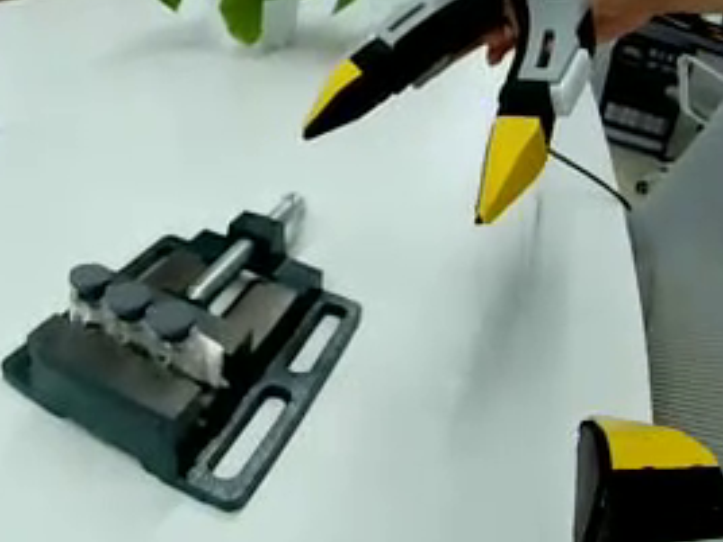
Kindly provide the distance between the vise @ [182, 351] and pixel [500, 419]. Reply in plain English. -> Going straight from the vise @ [182, 351] to pixel [500, 419] covers 163 millimeters.
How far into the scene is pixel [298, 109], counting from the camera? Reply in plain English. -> From where the picture was taken, pixel [298, 109] is about 602 millimeters away.
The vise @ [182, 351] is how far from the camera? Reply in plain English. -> The z-distance from the camera to the vise @ [182, 351] is 221 millimeters.
